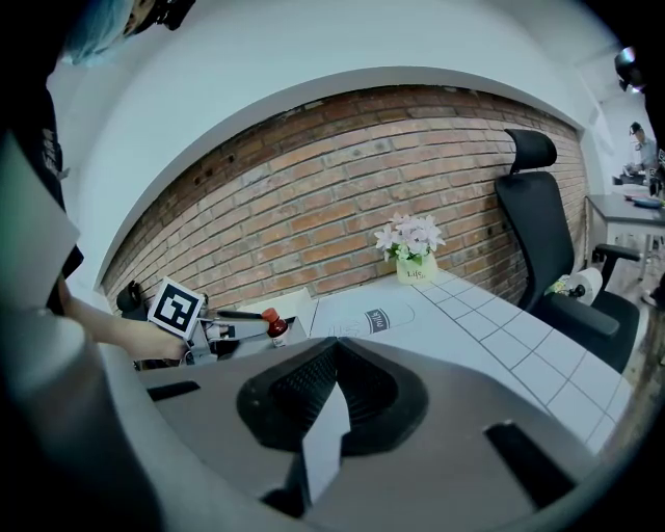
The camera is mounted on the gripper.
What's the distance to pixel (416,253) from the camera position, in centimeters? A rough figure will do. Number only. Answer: 36
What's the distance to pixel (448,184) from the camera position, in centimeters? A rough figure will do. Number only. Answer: 47
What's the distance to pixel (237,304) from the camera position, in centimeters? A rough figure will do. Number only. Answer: 61
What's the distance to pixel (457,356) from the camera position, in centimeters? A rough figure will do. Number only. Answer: 17
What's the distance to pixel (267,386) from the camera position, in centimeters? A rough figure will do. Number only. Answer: 5
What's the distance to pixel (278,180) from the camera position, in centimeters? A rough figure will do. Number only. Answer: 50
